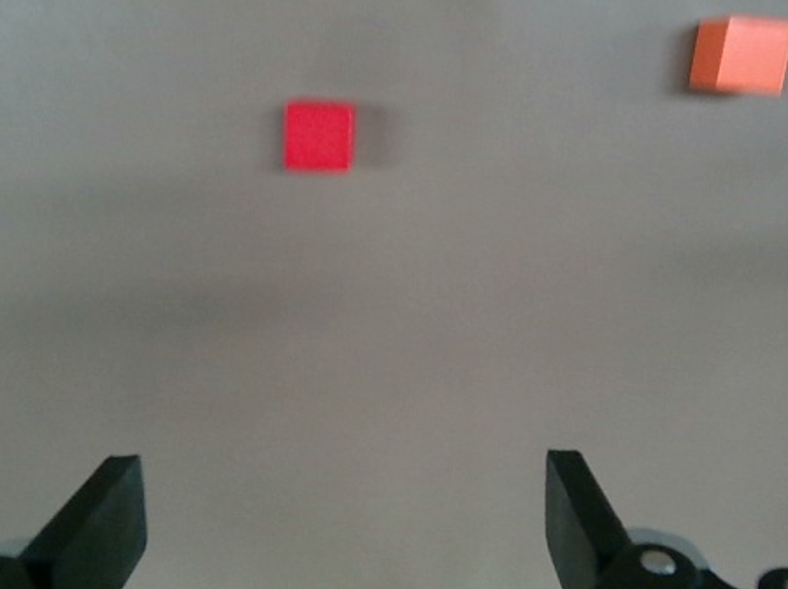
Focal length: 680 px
Operator: Which horizontal direction in the image must a gripper holding the red block at (318, 127) go to deliver it to the orange cube at (743, 51), left or right?
Robot: right
Operator: Is a rightward move in the image the correct choice for getting from the red block at (318, 127) to the orange cube at (743, 51)?
Robot: yes
